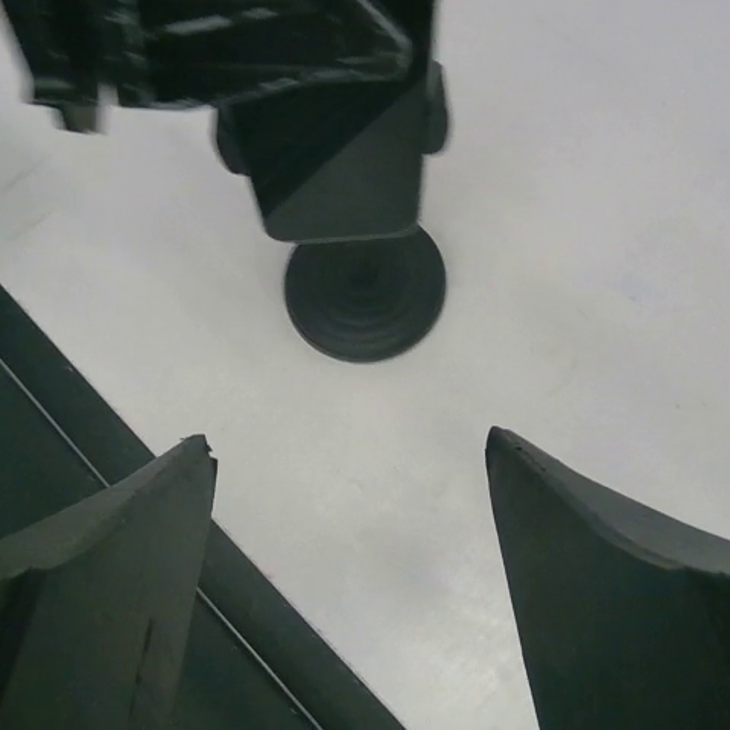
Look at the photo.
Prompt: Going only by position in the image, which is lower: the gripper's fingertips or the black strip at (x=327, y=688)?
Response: the black strip at (x=327, y=688)

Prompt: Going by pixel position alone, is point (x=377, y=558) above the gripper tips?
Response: no

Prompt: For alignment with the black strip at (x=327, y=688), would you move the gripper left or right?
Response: left

